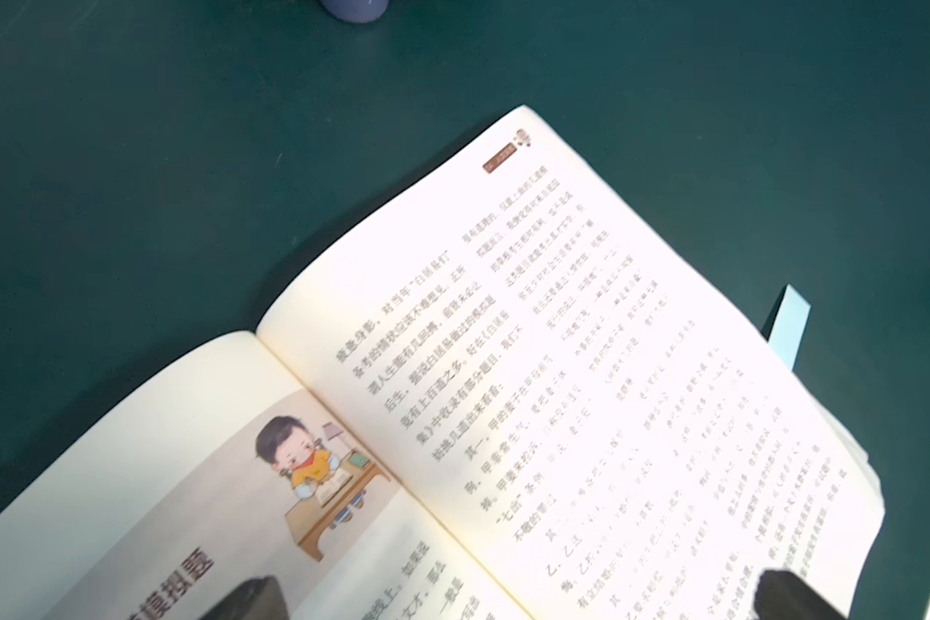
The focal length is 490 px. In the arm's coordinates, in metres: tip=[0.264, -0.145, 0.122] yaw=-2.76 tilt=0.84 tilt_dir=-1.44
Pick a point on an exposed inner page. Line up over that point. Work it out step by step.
Exposed inner page: pixel (570, 397)
Where the gripper would land: (459, 516)
Offset right in the picture ≈ 0.044 m
Offset up in the picture ≈ 0.040 m
Picture right, in the arm's axes = (cos(yaw), sin(yaw)) = (cos(-2.76), sin(-2.76)) = (-0.928, -0.372)
Picture up, in the arm's axes = (-sin(yaw), cos(yaw)) = (0.372, -0.928)
Move = offset right × picture right + offset up × picture up = 0.044 × (-0.928, -0.372) + 0.040 × (0.372, -0.928) = (-0.026, -0.053) m
Target = tip + move = (0.264, -0.145) + (-0.026, -0.053) = (0.238, -0.198) m
Length of the move = √((-0.026)² + (-0.053)²) = 0.059 m
Lined up before moving (within 0.02 m)? 0.059 ≥ 0.02, so no
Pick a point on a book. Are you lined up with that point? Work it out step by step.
Book: pixel (468, 488)
Where the gripper would land: (459, 516)
Offset right in the picture ≈ 0.002 m
Offset up in the picture ≈ 0.009 m
Picture right, in the arm's axes = (cos(yaw), sin(yaw)) = (cos(-2.76), sin(-2.76)) = (-0.928, -0.372)
Picture up, in the arm's axes = (-sin(yaw), cos(yaw)) = (0.372, -0.928)
Move = offset right × picture right + offset up × picture up = 0.002 × (-0.928, -0.372) + 0.009 × (0.372, -0.928) = (0.001, -0.009) m
Target = tip + move = (0.264, -0.145) + (0.001, -0.009) = (0.265, -0.154) m
Length of the move = √(0.001² + (-0.009)²) = 0.009 m
Lined up (within 0.02 m)? 0.009 < 0.02, so yes
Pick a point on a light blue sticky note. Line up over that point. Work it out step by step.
Light blue sticky note: pixel (793, 309)
Where the gripper would land: (459, 516)
Offset right in the picture ≈ 0.183 m
Offset up in the picture ≈ 0.091 m
Picture right, in the arm's axes = (cos(yaw), sin(yaw)) = (cos(-2.76), sin(-2.76)) = (-0.928, -0.372)
Picture up, in the arm's axes = (-sin(yaw), cos(yaw)) = (0.372, -0.928)
Move = offset right × picture right + offset up × picture up = 0.183 × (-0.928, -0.372) + 0.091 × (0.372, -0.928) = (-0.136, -0.153) m
Target = tip + move = (0.264, -0.145) + (-0.136, -0.153) = (0.128, -0.298) m
Length of the move = √((-0.136)² + (-0.153)²) = 0.205 m
Lined up before moving (within 0.02 m)? 0.205 ≥ 0.02, so no
